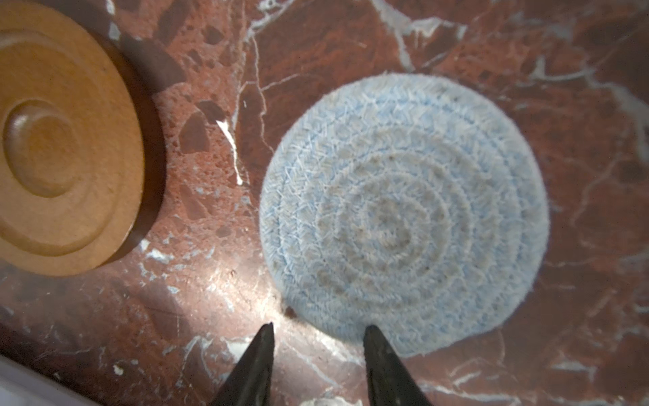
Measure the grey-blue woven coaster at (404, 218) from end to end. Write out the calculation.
True span: about 10.8 cm
Opposite edges: (266, 263), (537, 164)
Span in pixels = sqrt((537 - 266)^2 + (263 - 164)^2) = 289 px
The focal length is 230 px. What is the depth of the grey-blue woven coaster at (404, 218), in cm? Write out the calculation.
Depth = focal length * true span / span in pixels = 230 * 10.8 / 289 = 8.6 cm
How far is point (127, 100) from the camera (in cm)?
9.1
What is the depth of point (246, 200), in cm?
10.2
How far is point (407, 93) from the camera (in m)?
0.083
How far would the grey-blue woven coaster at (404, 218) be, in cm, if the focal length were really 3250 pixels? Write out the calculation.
Depth = focal length * true span / span in pixels = 3250 * 10.8 / 289 = 121.5 cm
